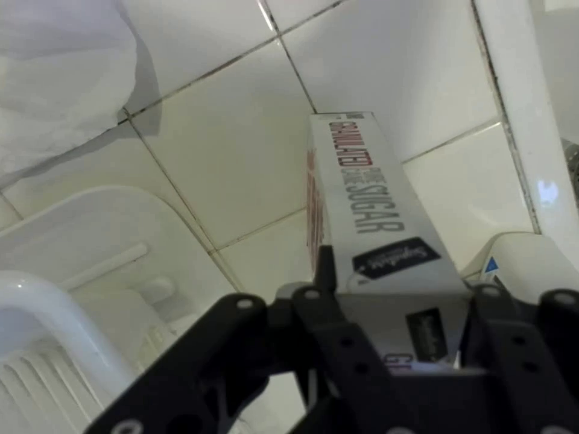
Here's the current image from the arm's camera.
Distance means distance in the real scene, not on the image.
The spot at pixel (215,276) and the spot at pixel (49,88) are 16.9 centimeters apart.
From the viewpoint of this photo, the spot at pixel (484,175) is 31.3 centimeters away.
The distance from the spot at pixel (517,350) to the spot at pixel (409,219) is 7.5 centimeters.
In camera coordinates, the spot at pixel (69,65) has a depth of 27.2 centimeters.
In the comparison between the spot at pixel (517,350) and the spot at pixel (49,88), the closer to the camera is the spot at pixel (517,350).
